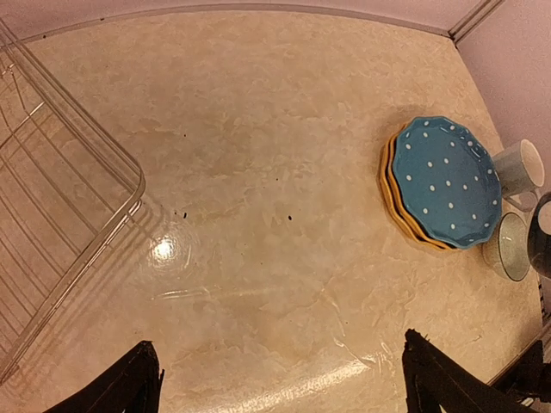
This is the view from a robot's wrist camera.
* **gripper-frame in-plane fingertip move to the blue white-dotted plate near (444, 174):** Right: 23.7 cm / down: 3.9 cm.
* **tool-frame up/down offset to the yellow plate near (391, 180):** Down: 4.3 cm.
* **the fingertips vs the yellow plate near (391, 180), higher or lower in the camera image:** Lower.
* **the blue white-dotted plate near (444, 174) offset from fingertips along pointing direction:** 30.0 cm.
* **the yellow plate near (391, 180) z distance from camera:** 36.6 cm.
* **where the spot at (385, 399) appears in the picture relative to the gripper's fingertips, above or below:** Below.
